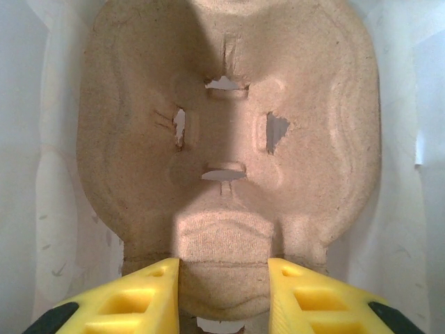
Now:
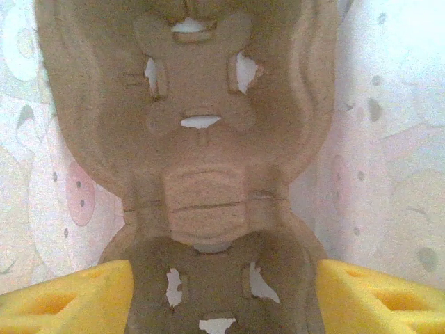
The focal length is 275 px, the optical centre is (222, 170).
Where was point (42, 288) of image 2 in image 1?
on the gripper
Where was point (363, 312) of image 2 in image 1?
on the gripper
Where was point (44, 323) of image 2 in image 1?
on the gripper
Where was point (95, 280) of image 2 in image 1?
on the gripper
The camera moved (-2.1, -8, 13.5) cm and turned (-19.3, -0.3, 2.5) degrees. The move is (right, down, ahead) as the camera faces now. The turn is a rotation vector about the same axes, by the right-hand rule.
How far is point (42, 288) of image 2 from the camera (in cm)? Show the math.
In image 1: it moves with the camera, so can't triangulate
Depth ≈ 7.1 cm
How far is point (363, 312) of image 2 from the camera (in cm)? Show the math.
In image 1: it moves with the camera, so can't triangulate
Depth ≈ 6.3 cm
